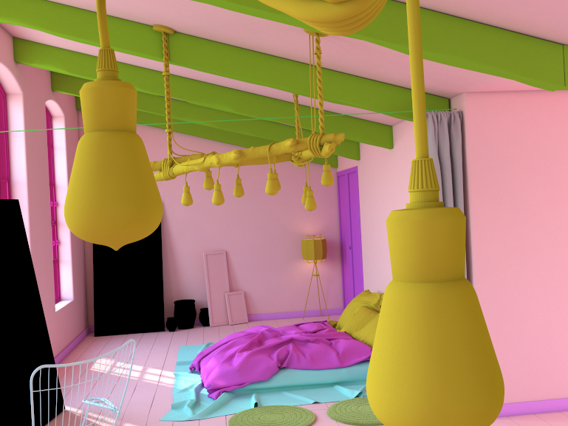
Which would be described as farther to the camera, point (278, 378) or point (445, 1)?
point (278, 378)

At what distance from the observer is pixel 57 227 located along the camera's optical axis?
1028 centimetres

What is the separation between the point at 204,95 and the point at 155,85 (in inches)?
23.2

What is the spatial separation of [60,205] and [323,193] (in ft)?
14.7

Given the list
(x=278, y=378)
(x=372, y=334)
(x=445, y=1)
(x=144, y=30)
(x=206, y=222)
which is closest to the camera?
(x=445, y=1)

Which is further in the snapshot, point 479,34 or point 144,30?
point 144,30

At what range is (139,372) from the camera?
8.29 metres

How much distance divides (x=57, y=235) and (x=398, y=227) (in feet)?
34.2

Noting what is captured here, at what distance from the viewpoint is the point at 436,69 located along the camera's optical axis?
17.4 ft

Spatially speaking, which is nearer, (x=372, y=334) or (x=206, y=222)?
(x=372, y=334)

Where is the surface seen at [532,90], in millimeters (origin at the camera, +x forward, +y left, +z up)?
(5916, -2259, 1116)

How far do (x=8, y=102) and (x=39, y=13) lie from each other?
8.34ft

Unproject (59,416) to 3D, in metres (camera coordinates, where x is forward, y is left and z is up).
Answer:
(6.63, 2.25, -2.04)

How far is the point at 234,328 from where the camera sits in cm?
1098

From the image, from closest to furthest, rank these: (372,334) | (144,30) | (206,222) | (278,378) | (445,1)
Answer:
(445,1) → (144,30) → (278,378) → (372,334) → (206,222)

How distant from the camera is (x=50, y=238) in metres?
8.99

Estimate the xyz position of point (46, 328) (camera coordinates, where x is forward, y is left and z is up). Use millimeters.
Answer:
(6807, 2452, -1188)

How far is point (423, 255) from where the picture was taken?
1.53 ft

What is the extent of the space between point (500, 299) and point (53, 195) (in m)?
7.09

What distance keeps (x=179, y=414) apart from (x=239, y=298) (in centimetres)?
510

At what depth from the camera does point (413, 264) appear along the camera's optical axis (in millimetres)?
470

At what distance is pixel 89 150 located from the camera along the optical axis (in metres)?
0.67

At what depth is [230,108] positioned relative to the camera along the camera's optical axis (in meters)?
7.94
